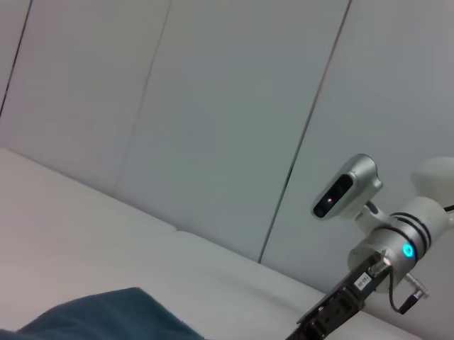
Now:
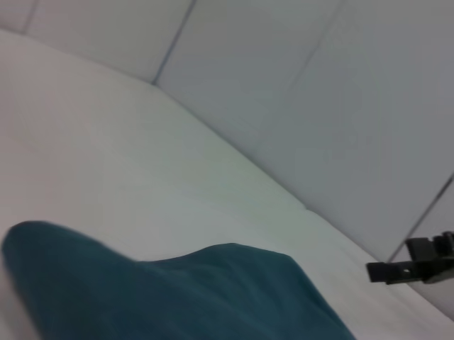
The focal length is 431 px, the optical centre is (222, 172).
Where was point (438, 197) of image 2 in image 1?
[285, 188]
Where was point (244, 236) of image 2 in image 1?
[107, 282]
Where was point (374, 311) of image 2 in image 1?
[249, 310]
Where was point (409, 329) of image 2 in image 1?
[284, 316]
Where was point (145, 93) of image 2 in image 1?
out of view
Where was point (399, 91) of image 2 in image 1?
[229, 101]
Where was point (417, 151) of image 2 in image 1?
[258, 152]
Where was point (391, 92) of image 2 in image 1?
[223, 104]
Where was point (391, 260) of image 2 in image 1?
[262, 255]
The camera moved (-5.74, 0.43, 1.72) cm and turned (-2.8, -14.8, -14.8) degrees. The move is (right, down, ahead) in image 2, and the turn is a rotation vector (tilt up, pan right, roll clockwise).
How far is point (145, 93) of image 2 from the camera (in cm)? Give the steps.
Same point in image 1: out of view, so can't triangulate
Depth ≈ 104.8 cm
